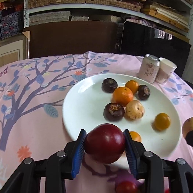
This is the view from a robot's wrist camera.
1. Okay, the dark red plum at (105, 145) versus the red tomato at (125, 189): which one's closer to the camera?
the dark red plum
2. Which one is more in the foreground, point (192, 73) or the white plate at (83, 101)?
the white plate at (83, 101)
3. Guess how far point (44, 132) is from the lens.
0.194 meters
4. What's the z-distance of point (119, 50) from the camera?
1.078 meters
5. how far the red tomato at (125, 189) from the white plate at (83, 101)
0.197 meters
